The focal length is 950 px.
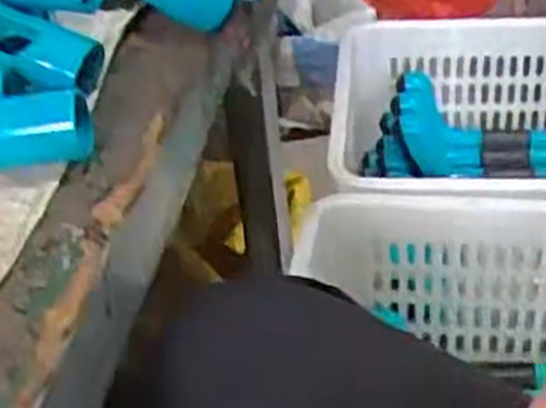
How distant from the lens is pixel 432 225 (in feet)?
2.856

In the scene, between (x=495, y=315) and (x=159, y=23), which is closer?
(x=159, y=23)

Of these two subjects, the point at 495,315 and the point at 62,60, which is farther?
the point at 495,315

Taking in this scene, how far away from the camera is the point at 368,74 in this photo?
3.922 feet

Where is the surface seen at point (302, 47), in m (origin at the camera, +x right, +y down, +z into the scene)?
(0.045, -0.234, 1.435)

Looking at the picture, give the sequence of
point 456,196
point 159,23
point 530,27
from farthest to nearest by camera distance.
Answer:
1. point 530,27
2. point 456,196
3. point 159,23

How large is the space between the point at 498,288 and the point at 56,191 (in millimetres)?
608

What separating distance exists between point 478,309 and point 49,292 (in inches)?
25.50

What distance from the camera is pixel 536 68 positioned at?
1.167m

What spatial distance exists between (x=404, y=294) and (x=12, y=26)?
1.872ft

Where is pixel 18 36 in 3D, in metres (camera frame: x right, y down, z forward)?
(-0.115, -0.076, 0.448)

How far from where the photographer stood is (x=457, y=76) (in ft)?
3.872

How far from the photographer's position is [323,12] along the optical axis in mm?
1538

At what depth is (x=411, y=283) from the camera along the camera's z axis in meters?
0.925

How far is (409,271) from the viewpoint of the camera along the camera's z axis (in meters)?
0.918

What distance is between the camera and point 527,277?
2.955 feet

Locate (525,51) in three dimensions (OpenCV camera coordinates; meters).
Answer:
(0.309, -0.186, 1.151)

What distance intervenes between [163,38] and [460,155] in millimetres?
740

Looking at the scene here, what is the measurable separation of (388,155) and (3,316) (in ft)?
2.935

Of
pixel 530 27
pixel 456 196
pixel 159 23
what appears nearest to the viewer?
pixel 159 23

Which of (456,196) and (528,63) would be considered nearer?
(456,196)

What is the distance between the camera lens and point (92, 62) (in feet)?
1.475

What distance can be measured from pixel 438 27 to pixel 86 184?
31.52 inches
